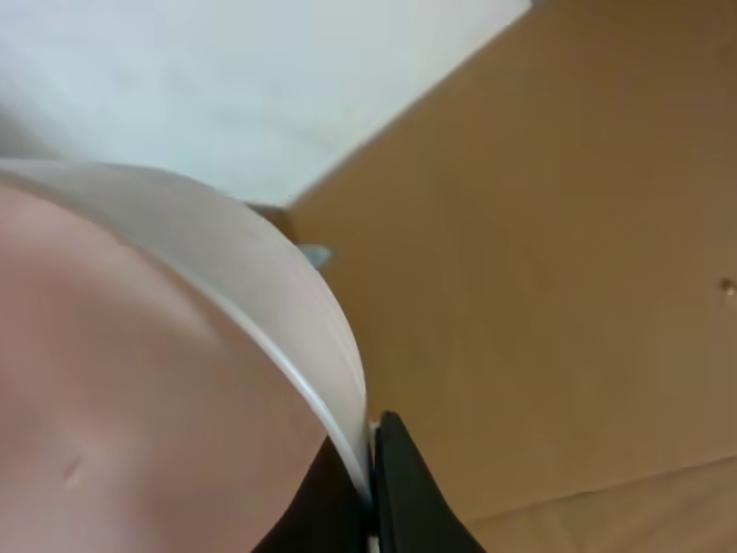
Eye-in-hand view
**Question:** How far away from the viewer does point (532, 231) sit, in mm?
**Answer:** 456mm

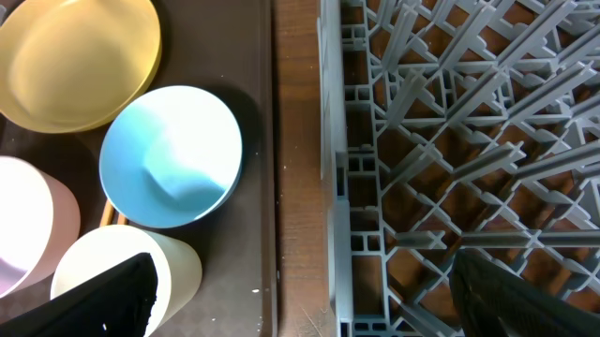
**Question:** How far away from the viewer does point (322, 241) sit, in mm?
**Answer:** 264mm

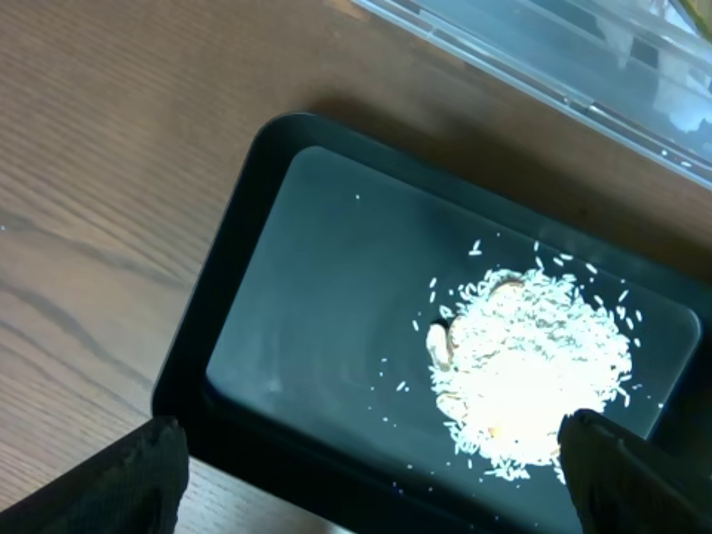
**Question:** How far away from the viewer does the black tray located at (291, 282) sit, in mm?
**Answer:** 281mm

